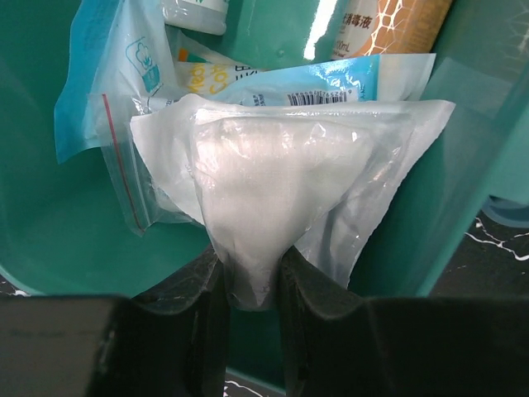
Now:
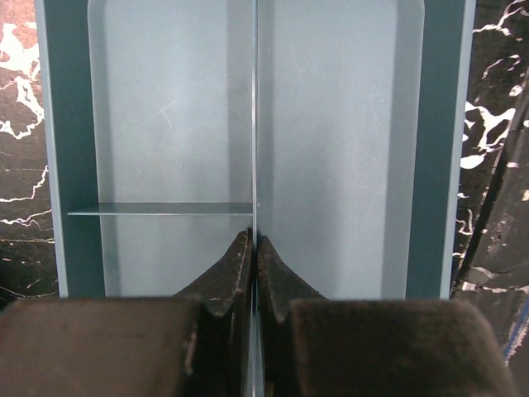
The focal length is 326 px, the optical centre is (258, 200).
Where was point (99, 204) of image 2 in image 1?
out of view
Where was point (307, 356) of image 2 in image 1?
on the gripper
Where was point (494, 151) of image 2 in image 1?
out of view
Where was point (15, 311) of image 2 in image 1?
on the gripper
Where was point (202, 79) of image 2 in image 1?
out of view
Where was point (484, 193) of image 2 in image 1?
out of view
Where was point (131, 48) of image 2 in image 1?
out of view
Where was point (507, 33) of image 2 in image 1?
out of view
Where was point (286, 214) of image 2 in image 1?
out of view
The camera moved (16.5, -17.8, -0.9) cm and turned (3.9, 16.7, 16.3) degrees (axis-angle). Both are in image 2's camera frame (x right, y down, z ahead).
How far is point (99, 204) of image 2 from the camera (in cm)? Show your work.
Same point in image 1: out of view, so can't triangulate
Depth: about 16.2 cm
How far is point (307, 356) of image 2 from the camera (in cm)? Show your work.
Same point in image 1: it moves with the camera, so can't triangulate
Depth: about 3.0 cm
